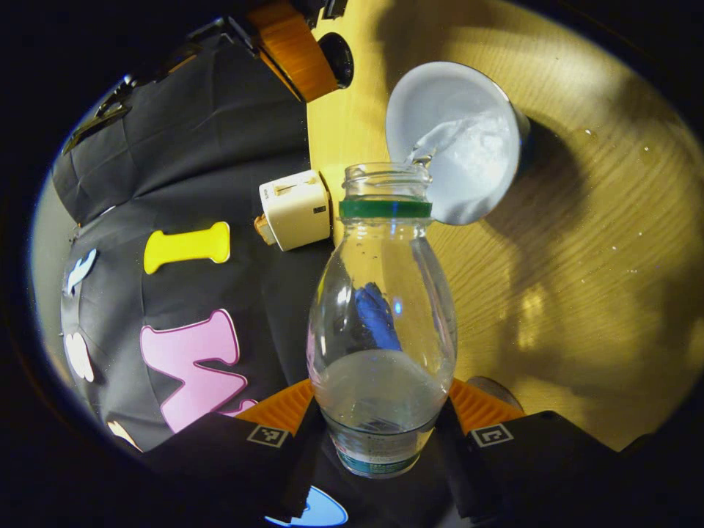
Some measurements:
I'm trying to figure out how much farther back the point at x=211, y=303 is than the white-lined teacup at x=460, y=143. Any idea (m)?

That's about 0.399 meters.

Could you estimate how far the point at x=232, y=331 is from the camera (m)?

0.449 meters or so.

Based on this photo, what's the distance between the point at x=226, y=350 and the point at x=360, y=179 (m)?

I get 0.496 meters.

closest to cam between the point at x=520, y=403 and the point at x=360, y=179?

The point at x=360, y=179 is nearer.

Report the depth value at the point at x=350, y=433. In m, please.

It's roughly 0.078 meters from the lens.

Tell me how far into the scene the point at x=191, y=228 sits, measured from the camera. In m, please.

Around 0.550 meters.

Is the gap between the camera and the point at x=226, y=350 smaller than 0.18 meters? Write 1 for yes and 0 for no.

0

